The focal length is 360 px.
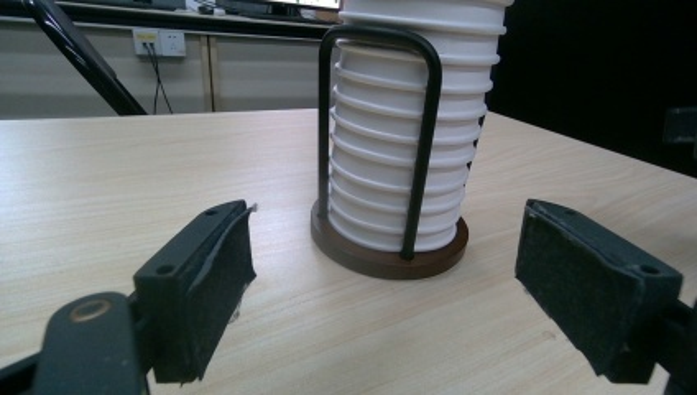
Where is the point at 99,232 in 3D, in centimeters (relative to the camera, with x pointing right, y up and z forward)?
(-15.5, -2.2, 22.0)

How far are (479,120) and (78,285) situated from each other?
0.227m

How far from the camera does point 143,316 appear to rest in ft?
0.209

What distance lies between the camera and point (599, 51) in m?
0.757

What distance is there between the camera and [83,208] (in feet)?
0.799

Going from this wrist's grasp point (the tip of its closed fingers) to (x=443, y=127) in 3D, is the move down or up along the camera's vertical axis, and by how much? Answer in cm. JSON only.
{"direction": "up", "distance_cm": 4.2}

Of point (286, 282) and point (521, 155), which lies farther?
point (521, 155)

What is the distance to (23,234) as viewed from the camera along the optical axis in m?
0.212

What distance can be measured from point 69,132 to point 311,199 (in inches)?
11.13

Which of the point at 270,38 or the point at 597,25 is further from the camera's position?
the point at 270,38

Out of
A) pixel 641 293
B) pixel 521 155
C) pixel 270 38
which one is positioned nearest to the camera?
pixel 641 293

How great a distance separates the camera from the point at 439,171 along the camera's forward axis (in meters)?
0.188

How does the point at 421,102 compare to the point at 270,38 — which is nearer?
the point at 421,102

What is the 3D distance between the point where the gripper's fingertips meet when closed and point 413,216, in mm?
82

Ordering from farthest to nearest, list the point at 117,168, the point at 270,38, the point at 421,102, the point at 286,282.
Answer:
the point at 270,38 > the point at 117,168 > the point at 286,282 > the point at 421,102

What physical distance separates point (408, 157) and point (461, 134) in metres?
0.030

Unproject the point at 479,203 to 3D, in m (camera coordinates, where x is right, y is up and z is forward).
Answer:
(0.112, -0.005, 0.305)

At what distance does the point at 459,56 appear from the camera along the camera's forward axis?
0.162 meters

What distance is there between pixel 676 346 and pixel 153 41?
1.576m

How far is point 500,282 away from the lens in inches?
8.37

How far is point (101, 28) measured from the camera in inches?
48.40

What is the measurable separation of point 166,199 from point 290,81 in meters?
1.487

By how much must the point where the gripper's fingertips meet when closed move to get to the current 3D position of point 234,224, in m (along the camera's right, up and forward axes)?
(-0.037, 0.001, -0.028)

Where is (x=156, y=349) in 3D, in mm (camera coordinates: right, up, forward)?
(-35, -28, 65)

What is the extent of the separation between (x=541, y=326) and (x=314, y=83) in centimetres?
166.4

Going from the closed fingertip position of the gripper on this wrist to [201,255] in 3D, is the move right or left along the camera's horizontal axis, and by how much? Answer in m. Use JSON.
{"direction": "left", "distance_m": 0.039}

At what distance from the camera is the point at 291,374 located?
0.481 feet
